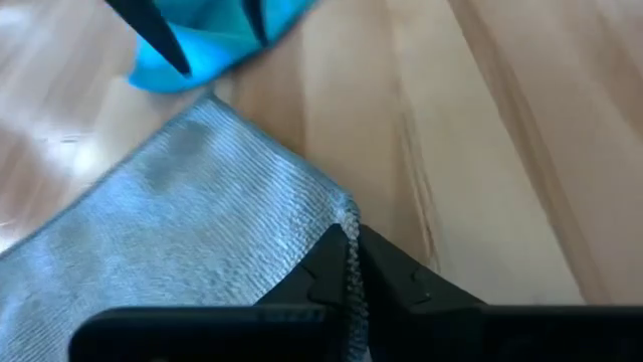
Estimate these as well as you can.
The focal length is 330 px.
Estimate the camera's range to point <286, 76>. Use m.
0.184m
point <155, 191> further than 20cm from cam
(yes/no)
No
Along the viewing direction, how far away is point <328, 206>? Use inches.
5.1in
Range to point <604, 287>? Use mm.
101mm
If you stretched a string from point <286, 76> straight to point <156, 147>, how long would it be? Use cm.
8.1cm
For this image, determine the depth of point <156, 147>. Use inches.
6.8in
